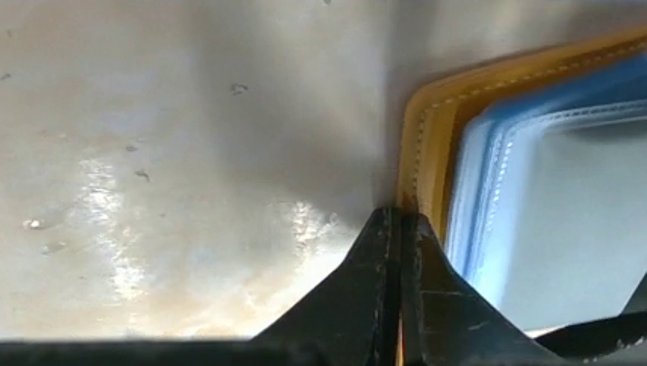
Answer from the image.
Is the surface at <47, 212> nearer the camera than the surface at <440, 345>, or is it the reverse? The closer one is the surface at <440, 345>.
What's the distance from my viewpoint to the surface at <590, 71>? That's 13.1 cm.
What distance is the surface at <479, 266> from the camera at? The surface at <479, 266> sits about 15.7 cm away.
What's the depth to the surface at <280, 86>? The camera is 11.4 cm from the surface at <280, 86>.
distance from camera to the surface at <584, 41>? The camera is 13.1 cm from the surface at <584, 41>.
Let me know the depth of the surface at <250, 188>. It's roughly 12.8 cm from the lens.
